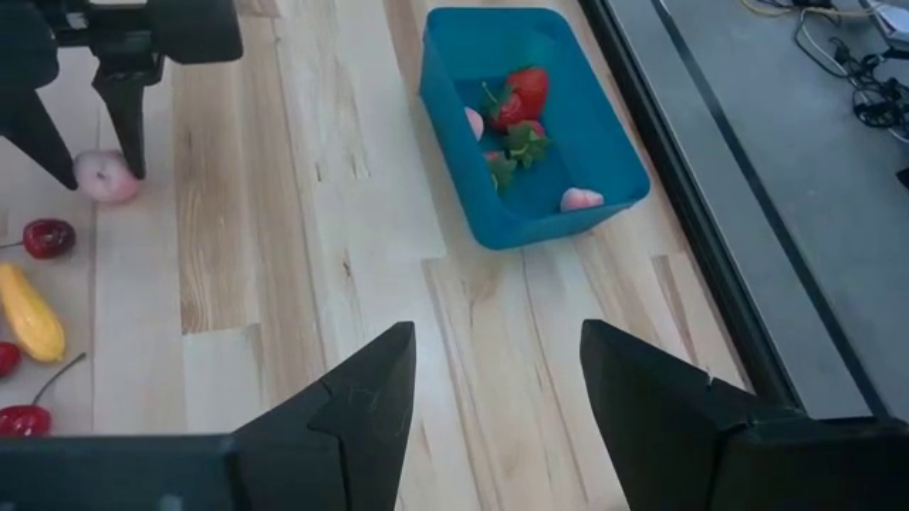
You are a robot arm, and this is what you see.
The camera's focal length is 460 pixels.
How far does the hand need to go straight ahead to be even with the smooth plastic tub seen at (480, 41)? (in inches)
=> Roughly 12.9 in.
Measure how far the smooth plastic tub sits above or below the gripper's centerline in the wrist view. (in inches)
=> 3.5 in up.
